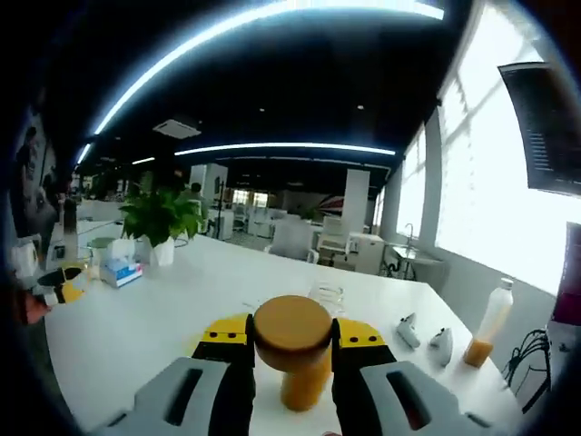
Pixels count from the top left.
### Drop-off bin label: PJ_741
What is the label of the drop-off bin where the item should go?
The drop-off bin is labelled PJ_741.

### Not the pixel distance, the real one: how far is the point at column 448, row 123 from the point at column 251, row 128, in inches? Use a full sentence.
The 3D distance between the point at column 448, row 123 and the point at column 251, row 128 comes to 142 in.

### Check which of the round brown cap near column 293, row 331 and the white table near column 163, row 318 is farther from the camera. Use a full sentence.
Checking the round brown cap near column 293, row 331 against the white table near column 163, row 318, the farther from the camera turns out to be the white table.

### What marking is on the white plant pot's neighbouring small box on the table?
The small box has blue and white colouring with a bit of red on it.

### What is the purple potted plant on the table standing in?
The potted plant is green, not purple, and it stands in a white pot.

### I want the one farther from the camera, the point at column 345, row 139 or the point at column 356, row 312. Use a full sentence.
Of the point at column 345, row 139 and the point at column 356, row 312, the one farther from the camera is the point at column 345, row 139.

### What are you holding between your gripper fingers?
A bottle with a round brown cap

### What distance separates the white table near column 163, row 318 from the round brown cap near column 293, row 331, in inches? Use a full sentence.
The round brown cap near column 293, row 331 lies at a distance from the white table near column 163, row 318 of about 17 in.

